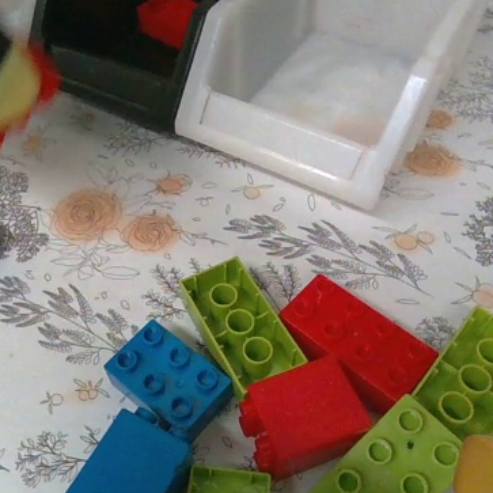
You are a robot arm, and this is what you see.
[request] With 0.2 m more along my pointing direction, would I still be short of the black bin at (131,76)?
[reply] Yes.
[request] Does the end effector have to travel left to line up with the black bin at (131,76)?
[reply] Yes.
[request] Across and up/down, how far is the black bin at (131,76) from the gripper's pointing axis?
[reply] 0.033 m left, 0.040 m up.
